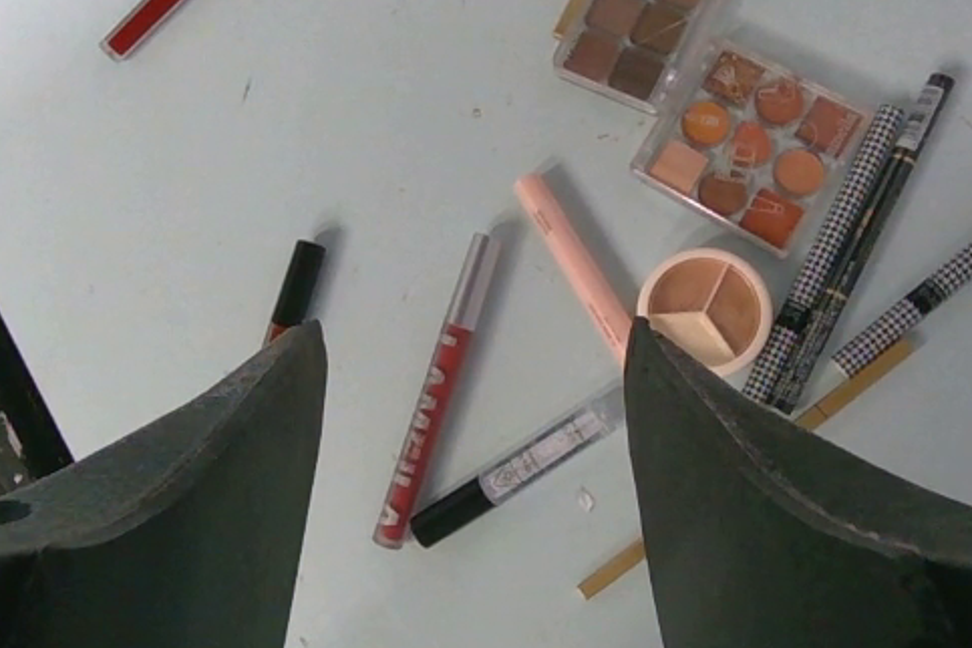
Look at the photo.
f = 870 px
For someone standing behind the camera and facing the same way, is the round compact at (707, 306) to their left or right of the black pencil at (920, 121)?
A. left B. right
A
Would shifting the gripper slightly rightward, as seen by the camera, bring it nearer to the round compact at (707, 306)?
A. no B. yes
B
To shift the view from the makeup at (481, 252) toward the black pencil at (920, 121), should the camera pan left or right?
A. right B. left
A
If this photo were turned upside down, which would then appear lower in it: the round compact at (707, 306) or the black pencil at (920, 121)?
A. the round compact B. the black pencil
B
